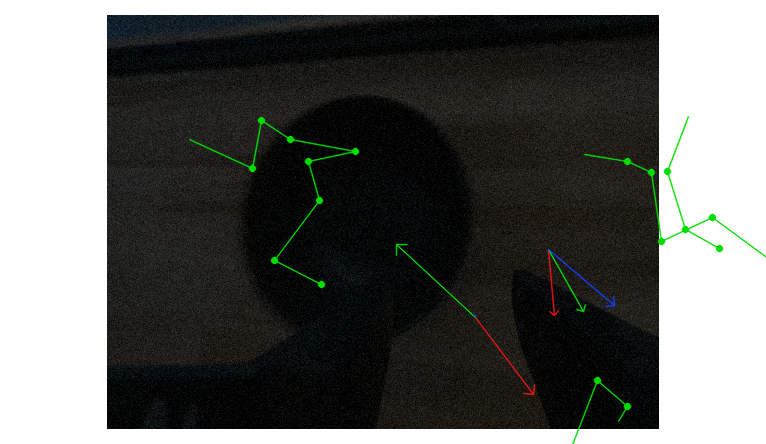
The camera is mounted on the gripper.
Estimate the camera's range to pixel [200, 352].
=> 34.5 cm
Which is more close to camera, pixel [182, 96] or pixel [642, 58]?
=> pixel [642, 58]
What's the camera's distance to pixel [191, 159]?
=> 37.8 cm
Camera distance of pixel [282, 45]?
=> 34.3 cm
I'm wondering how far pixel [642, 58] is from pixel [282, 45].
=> 29.3 cm
